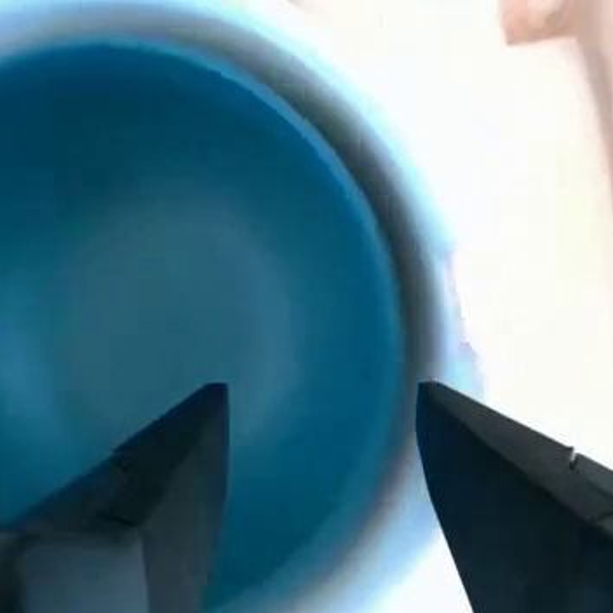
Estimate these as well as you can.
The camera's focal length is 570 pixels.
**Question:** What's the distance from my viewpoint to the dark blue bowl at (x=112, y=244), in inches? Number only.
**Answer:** 8

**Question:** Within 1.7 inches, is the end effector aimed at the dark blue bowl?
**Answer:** Nope

